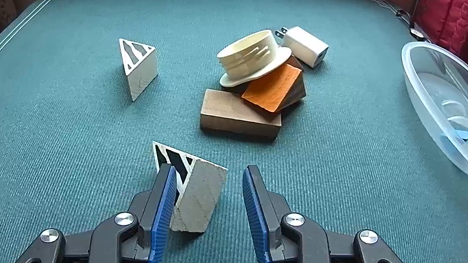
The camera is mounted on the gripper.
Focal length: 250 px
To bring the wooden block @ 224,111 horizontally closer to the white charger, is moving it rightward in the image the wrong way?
no
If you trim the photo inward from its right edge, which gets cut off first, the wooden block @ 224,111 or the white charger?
the white charger
